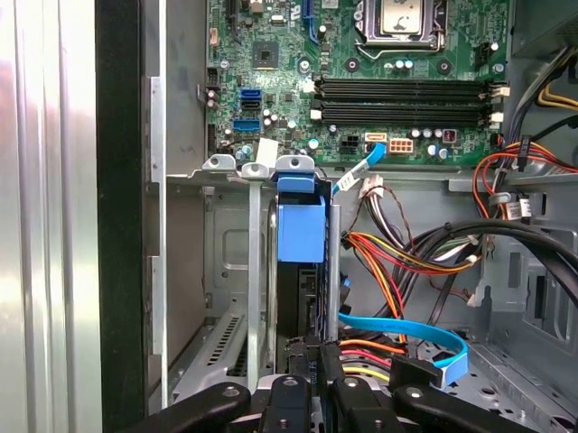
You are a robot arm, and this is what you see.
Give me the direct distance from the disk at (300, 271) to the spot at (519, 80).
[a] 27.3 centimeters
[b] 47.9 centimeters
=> a
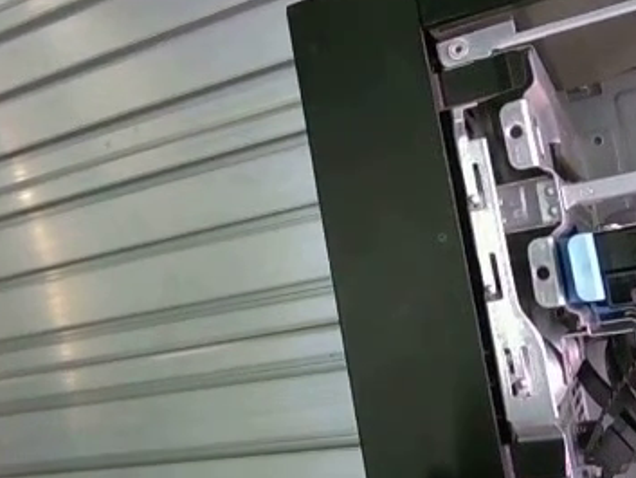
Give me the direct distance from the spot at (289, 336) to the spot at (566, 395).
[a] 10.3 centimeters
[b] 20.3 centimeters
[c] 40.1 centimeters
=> b
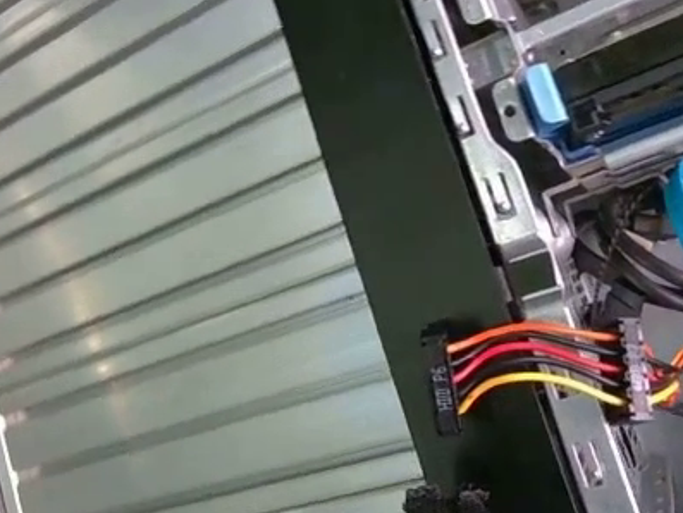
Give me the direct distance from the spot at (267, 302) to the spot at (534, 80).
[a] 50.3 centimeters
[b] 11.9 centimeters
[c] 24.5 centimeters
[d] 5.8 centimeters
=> c
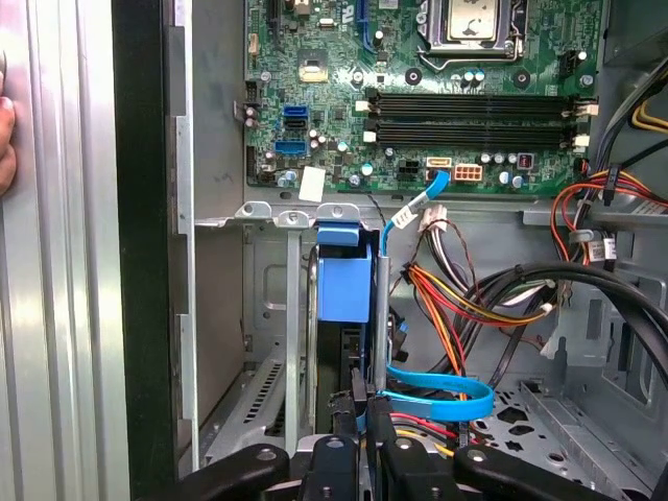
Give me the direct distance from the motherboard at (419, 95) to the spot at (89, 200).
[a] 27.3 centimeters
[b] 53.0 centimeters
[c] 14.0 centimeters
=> a
